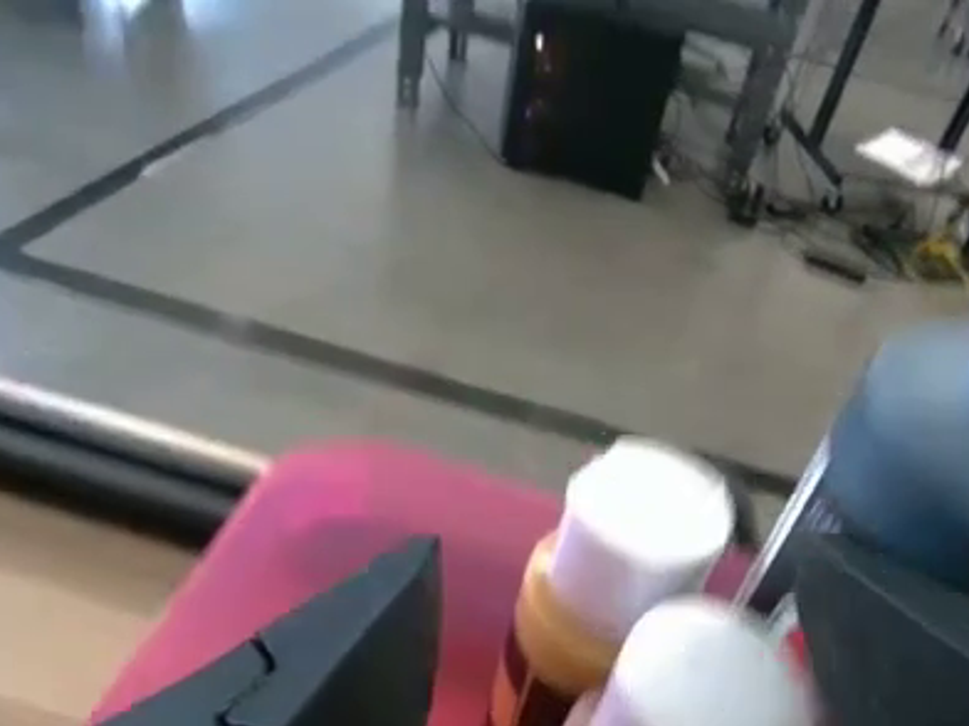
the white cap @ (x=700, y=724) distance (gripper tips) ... 0.021 meters
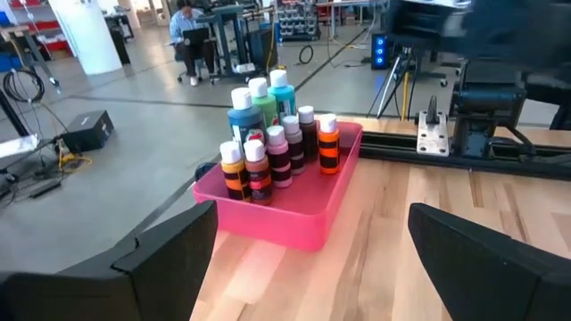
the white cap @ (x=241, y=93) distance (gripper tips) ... 0.325 meters
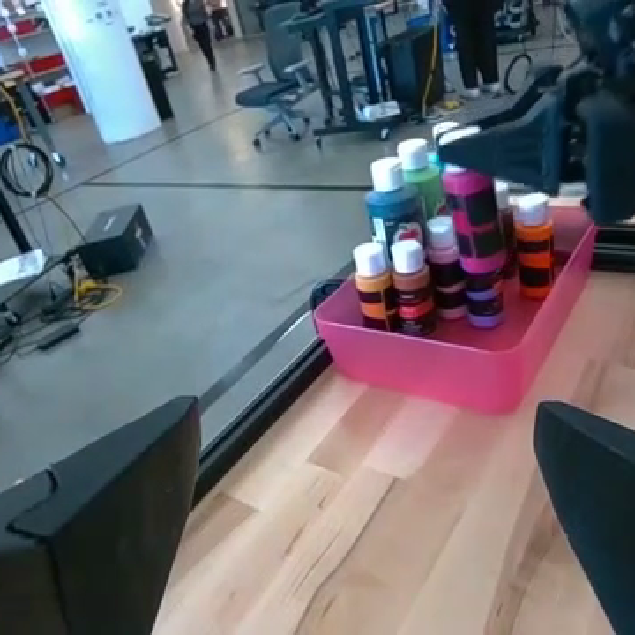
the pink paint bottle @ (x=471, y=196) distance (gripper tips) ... 0.406 meters
